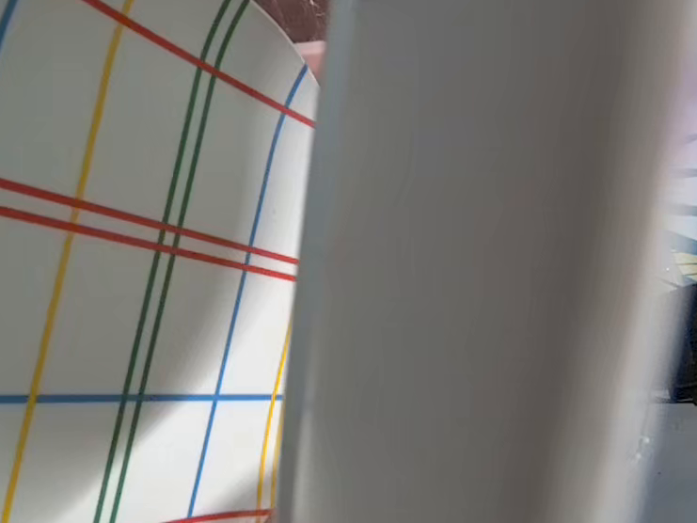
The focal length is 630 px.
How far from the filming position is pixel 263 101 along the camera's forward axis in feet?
0.91

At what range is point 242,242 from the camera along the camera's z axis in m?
0.28

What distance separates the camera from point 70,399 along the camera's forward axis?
221 mm

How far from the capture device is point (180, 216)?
0.818ft

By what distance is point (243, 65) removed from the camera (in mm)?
262

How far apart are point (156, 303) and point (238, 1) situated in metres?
0.12

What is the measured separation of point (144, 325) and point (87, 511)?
7.0 centimetres

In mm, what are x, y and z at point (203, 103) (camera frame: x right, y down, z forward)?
(-59, -59, 250)

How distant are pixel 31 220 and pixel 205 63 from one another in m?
0.09

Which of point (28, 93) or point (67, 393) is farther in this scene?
point (67, 393)

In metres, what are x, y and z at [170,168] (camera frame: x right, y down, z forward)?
(-0.071, -0.034, 0.242)

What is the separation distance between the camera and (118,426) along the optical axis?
0.24m

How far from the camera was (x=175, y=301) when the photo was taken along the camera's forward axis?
0.836ft

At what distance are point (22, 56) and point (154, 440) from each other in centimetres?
15.0

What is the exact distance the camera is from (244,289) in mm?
288

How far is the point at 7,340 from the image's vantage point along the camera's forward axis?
0.20 meters

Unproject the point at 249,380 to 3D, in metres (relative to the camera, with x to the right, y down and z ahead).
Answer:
(-0.049, 0.054, 0.301)

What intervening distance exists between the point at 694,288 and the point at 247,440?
1.304 feet

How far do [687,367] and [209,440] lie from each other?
1.351 feet
